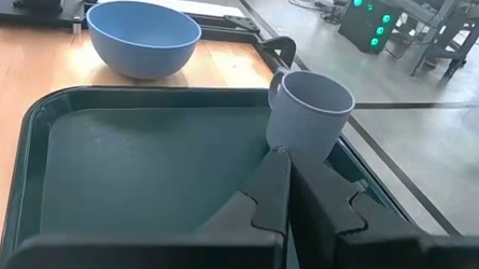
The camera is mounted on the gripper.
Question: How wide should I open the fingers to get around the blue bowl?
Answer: about 13 centimetres

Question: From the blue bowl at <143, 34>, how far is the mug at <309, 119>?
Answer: about 30 centimetres

